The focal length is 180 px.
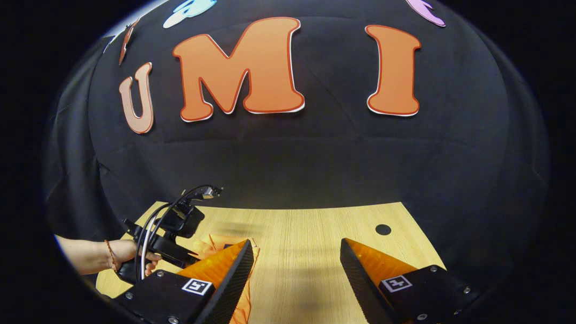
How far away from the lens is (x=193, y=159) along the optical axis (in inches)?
20.41

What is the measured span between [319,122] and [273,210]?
38.8cm

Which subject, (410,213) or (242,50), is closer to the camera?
(242,50)

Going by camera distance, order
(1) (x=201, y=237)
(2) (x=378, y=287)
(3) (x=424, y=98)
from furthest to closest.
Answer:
(1) (x=201, y=237) > (3) (x=424, y=98) > (2) (x=378, y=287)

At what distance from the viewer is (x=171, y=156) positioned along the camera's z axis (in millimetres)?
525

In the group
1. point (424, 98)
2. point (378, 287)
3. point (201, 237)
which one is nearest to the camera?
point (378, 287)

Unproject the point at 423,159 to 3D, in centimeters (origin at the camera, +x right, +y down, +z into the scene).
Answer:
(41.8, -1.5, 41.2)

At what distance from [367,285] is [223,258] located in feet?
0.332

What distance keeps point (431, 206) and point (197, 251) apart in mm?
809

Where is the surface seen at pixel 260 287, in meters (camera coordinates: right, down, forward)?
(-0.067, 0.329, 0.295)

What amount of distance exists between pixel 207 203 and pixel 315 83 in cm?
62.2

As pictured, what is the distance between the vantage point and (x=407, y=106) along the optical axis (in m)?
0.339

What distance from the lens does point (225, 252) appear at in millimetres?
114

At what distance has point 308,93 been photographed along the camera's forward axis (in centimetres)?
36.8

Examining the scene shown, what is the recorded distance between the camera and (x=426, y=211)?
46.9 cm

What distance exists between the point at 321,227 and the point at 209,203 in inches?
17.58

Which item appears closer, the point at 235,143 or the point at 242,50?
the point at 242,50

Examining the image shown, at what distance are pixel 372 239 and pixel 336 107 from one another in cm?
43.0

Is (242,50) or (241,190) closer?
(242,50)

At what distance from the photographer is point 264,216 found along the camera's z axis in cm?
57.3

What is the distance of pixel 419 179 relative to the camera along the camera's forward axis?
0.450m

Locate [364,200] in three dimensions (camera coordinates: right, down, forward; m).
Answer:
(0.263, 0.149, 0.540)

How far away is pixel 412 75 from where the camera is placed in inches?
11.43
